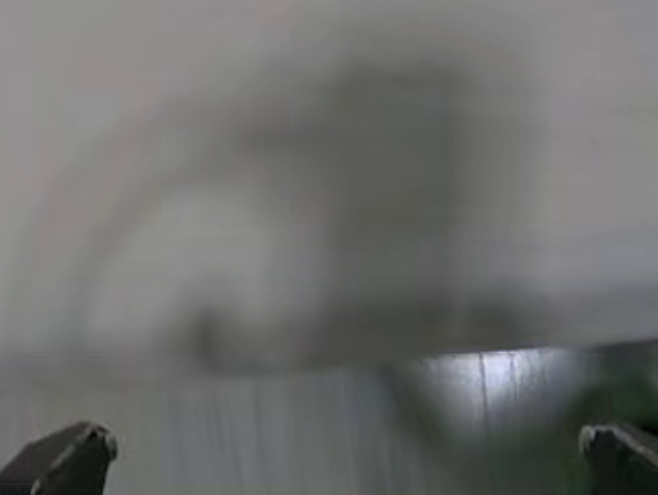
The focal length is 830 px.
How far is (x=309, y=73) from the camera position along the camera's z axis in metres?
0.212

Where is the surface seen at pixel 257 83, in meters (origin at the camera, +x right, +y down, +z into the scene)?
(-0.019, -0.041, 0.213)

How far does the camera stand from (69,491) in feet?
0.293

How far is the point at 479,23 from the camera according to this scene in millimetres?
206

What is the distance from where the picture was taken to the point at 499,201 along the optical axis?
8.37 inches

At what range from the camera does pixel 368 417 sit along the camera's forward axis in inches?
25.06

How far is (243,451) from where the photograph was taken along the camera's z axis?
2.114 ft

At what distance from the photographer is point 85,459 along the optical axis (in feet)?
0.315

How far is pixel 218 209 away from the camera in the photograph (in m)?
0.221

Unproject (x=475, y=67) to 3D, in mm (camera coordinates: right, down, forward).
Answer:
(35, -43, 206)

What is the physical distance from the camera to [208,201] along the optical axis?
22.0 centimetres
